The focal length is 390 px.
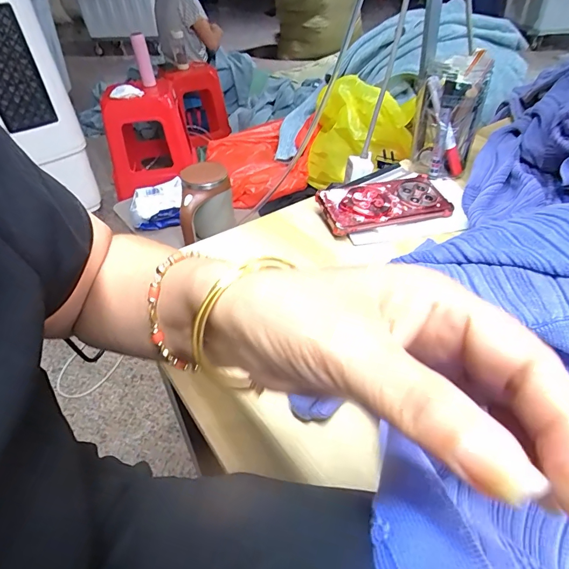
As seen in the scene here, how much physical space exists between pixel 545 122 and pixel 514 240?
402 mm

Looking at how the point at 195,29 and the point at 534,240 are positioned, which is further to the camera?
the point at 195,29

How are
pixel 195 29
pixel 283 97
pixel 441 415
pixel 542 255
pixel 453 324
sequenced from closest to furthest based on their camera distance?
pixel 441 415
pixel 453 324
pixel 542 255
pixel 283 97
pixel 195 29

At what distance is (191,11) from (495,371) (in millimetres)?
2517

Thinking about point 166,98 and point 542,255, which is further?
point 166,98

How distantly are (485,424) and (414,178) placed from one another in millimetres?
497

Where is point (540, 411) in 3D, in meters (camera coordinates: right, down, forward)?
(0.073, 0.036, 0.113)

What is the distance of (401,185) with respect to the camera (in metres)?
0.532

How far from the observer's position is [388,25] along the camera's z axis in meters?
0.892

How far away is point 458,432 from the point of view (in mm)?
105

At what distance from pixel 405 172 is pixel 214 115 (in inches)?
71.22

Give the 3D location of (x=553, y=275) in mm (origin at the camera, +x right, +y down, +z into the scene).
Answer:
(162, -6, 237)

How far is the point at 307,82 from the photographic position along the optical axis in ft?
6.638

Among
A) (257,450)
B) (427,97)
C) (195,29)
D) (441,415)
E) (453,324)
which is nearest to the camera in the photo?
(441,415)

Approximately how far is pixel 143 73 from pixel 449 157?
4.902 ft

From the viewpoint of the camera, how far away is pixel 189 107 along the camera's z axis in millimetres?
2336

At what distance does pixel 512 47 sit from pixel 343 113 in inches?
20.00

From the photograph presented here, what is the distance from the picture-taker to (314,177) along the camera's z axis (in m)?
0.867

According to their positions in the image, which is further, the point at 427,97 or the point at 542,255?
the point at 427,97

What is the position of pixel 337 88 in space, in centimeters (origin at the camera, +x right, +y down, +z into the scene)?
(10.2, -37.9, 76.2)

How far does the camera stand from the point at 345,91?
741 mm

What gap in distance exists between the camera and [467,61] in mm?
515

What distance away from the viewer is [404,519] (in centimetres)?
12.8
